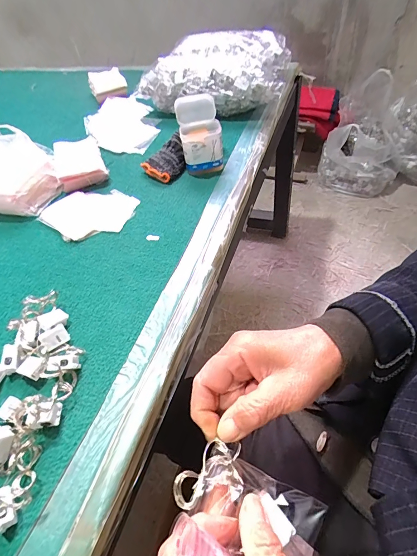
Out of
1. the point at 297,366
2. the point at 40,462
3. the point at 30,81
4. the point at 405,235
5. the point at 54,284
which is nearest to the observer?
the point at 297,366

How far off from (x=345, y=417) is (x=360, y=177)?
1273 millimetres

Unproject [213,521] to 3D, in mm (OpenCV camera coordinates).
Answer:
(3, 144, 198)

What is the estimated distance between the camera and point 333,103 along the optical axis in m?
1.327

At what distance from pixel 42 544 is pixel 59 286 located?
0.266 metres

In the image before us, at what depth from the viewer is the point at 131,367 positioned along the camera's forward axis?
34.0cm

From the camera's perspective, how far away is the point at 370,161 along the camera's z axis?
51.61 inches

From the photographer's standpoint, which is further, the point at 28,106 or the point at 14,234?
the point at 28,106

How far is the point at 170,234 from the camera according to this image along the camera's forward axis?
1.535 feet

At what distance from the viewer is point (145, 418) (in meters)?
0.304

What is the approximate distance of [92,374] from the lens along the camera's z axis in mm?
339

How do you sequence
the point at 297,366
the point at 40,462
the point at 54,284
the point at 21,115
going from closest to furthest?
1. the point at 297,366
2. the point at 40,462
3. the point at 54,284
4. the point at 21,115

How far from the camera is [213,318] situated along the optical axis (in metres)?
1.061

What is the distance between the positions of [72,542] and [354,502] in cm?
22.5

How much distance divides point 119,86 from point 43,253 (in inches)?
21.47

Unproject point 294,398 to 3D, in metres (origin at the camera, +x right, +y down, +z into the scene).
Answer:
(0.058, 0.081, 0.225)

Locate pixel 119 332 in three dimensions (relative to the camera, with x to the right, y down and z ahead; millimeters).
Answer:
(-99, 60, 369)

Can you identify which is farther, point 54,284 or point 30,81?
point 30,81

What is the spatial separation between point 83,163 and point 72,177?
4.3 centimetres

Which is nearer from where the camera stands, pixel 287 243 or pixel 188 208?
pixel 188 208

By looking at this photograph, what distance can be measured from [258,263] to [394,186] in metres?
0.730

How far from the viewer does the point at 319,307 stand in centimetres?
104.9

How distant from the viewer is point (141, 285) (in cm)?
41.0
